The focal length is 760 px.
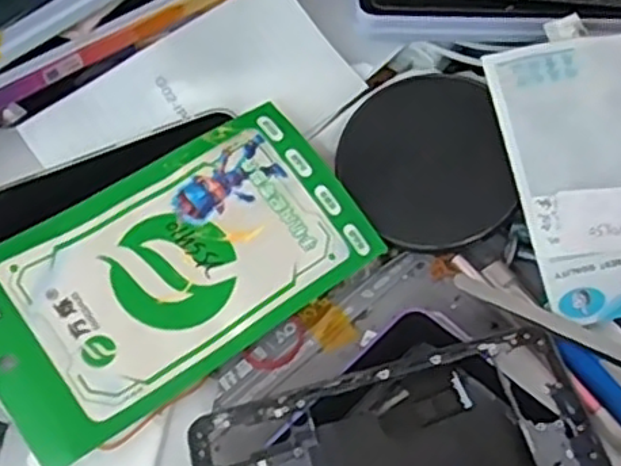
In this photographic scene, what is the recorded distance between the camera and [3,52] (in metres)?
0.351

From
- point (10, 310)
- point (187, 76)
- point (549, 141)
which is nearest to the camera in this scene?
point (10, 310)

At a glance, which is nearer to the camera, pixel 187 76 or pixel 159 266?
pixel 159 266

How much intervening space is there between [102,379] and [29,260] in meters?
0.063

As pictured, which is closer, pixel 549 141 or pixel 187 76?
pixel 549 141

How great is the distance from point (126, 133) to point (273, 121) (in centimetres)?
7.4

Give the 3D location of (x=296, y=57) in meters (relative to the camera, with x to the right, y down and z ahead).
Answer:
(-0.008, -0.096, 0.421)

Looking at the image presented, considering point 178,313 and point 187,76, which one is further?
point 187,76

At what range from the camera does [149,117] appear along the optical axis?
0.397 metres

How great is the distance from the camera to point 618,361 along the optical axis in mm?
332

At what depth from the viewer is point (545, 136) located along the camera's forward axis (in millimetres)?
364

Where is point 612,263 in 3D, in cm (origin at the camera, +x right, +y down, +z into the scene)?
(14.1, 1.4, 34.8)

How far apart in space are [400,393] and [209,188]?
0.133 metres

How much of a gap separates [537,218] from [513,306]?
0.152 feet

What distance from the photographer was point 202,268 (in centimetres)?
35.8

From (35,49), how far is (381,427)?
23.3 centimetres

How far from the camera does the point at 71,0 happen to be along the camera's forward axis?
366 millimetres

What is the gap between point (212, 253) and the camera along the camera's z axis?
14.19 inches

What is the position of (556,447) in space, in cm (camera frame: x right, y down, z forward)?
(10.0, 8.8, 30.4)

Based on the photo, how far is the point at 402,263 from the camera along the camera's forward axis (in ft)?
1.260

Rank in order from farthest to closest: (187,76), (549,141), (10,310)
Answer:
(187,76), (549,141), (10,310)

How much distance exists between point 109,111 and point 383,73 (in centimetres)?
15.7

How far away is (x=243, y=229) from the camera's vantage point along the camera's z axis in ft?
1.197
